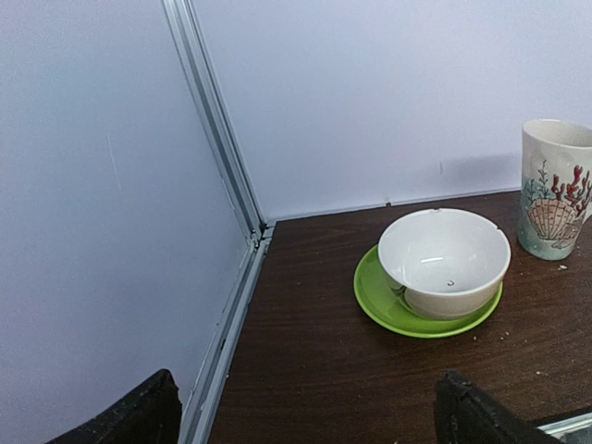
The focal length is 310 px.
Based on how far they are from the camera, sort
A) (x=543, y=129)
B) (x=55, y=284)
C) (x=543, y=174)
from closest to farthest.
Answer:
(x=55, y=284)
(x=543, y=174)
(x=543, y=129)

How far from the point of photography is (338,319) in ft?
0.988

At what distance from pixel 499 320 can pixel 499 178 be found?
0.952 feet

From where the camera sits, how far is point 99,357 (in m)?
0.192

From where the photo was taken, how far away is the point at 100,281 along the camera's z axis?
0.211 meters

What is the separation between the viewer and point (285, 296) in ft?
1.142

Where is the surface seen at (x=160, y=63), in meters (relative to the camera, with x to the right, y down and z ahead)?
(-0.175, -0.205, 0.315)

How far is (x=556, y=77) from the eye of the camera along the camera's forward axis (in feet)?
1.076

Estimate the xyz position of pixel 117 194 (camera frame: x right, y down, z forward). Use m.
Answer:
(-0.166, -0.033, 0.242)

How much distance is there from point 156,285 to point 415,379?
25.2 cm

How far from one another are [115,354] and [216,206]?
0.259 meters

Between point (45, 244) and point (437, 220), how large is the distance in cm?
33.8

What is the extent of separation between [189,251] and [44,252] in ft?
0.620

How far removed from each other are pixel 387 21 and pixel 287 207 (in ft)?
1.072

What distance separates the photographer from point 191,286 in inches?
13.31

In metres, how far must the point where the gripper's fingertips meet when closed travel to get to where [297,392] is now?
0.171

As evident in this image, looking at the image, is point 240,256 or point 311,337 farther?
point 240,256

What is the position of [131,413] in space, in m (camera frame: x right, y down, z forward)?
(-0.046, 0.048, 0.064)

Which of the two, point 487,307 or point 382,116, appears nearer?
point 487,307

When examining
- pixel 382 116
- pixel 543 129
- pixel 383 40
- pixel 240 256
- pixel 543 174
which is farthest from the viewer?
pixel 240 256

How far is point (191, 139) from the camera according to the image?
1.250 feet

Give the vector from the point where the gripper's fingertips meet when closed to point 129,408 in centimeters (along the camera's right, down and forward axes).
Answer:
(-4.8, -0.6, -2.8)

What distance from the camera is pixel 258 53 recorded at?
383 millimetres

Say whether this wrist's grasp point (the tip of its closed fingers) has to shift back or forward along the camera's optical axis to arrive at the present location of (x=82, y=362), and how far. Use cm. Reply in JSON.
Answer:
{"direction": "forward", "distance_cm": 8.2}

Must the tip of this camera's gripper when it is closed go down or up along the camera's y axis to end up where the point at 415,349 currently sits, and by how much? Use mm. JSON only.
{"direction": "down", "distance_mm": 51}

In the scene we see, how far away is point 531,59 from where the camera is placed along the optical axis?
0.326 meters
